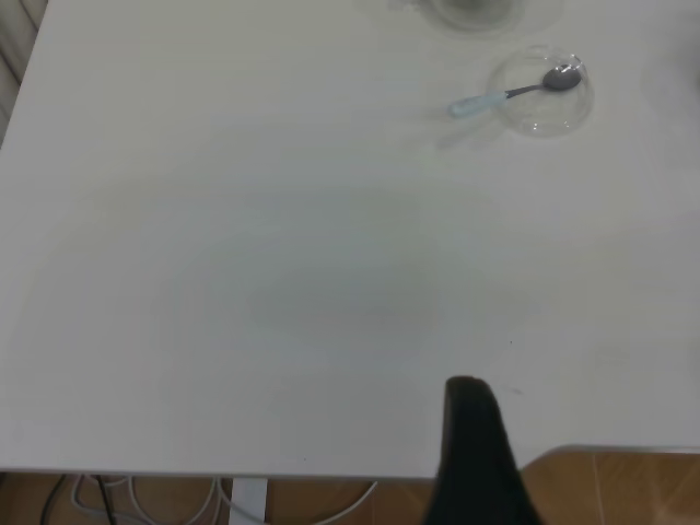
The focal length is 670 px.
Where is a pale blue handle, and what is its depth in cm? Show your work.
Location: (470, 106)
Edges: (448, 112), (506, 97)
Span in the image = sqrt((506 - 448)^2 + (112 - 97)^2) = 60 px
Real span: about 5.0 cm
Depth = focal length * real span / span in the image = 670 * 5.0 / 60 = 55.8 cm
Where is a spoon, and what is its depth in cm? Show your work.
Location: (564, 77)
Edges: (450, 115), (579, 72)
Span in the image = sqrt((579 - 450)^2 + (115 - 72)^2) = 136 px
Real span: about 12.0 cm
Depth = focal length * real span / span in the image = 670 * 12.0 / 136 = 59.1 cm
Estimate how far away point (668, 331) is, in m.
0.488
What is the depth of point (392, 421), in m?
0.462
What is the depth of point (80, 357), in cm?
48.3
